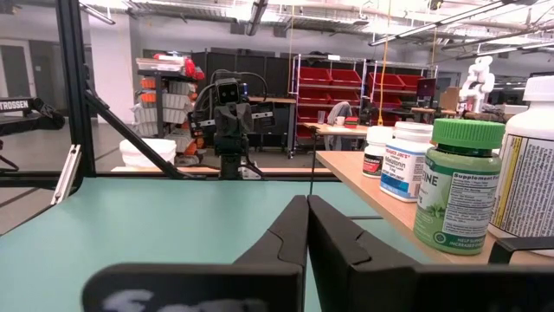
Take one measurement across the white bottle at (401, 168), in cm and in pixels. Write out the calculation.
Actual size ~ 8.3 cm
Edges: (394, 196), (415, 123)
Size in the image = sqrt((415 - 394)**2 + (196 - 123)**2) = 76 px
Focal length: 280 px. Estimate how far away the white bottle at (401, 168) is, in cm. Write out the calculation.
Depth = focal length * actual size / size in the image = 280 * 8.3 / 76 = 30.6 cm
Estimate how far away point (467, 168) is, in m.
0.191
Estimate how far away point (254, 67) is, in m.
4.095
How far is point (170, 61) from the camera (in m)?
2.561
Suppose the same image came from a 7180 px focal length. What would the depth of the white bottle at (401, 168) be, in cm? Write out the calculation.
Depth = focal length * actual size / size in the image = 7180 * 8.3 / 76 = 784.1 cm
